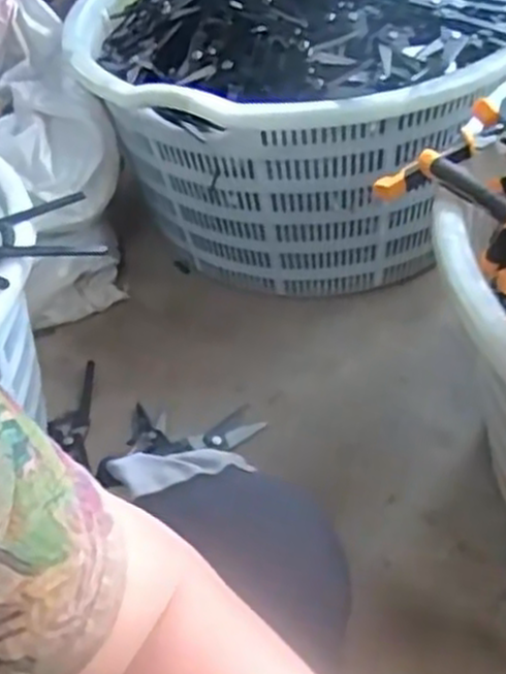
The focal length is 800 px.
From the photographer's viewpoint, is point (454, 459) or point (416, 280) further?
point (416, 280)

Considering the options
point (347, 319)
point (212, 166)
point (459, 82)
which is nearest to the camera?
point (459, 82)

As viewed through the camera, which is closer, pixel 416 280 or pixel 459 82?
pixel 459 82

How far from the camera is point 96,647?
0.288m

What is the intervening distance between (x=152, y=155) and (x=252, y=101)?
0.642 feet

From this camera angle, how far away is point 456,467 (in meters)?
0.864

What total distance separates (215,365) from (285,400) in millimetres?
112

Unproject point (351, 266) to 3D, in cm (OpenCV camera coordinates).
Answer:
(12.9, -9.2, 103.9)

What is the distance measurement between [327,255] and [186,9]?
1.203ft

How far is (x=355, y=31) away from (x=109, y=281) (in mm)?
475

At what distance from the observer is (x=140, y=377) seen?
102.7cm

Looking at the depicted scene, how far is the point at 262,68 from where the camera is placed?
0.919 meters

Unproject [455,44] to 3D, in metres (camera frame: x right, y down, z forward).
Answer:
(0.223, -0.321, 0.866)

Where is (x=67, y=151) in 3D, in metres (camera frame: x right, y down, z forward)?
(-0.229, -0.230, 0.985)

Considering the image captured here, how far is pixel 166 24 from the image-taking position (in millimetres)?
1034

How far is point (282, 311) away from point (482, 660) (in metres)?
0.512

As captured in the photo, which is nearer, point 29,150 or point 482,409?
point 482,409

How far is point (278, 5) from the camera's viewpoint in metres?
0.923

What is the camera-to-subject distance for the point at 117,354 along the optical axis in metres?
1.058

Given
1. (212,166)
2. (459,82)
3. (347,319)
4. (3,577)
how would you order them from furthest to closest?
(347,319) → (212,166) → (459,82) → (3,577)

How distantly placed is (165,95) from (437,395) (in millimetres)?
461

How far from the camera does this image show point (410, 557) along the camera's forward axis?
0.809 metres

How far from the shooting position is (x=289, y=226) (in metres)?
0.985
